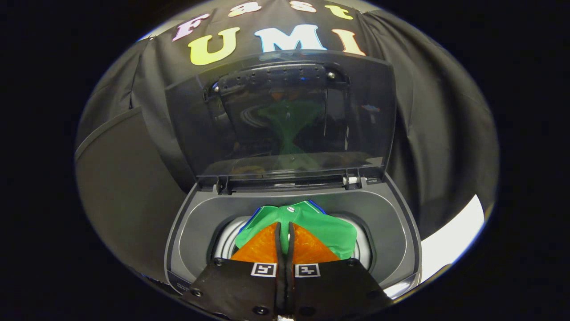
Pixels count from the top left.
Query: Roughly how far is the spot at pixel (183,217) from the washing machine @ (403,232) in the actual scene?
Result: 13.7 inches
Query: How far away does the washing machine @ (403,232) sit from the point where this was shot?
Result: 5.3 inches
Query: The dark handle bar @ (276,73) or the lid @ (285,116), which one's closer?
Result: The dark handle bar
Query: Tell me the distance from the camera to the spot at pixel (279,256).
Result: 3.1 inches
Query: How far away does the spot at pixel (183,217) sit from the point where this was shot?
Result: 7.5 inches
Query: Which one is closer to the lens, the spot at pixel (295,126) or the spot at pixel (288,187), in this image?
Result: The spot at pixel (295,126)
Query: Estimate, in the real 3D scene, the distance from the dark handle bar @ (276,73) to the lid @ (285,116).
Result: 2.6 inches
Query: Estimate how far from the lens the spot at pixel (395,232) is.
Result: 5.9 inches
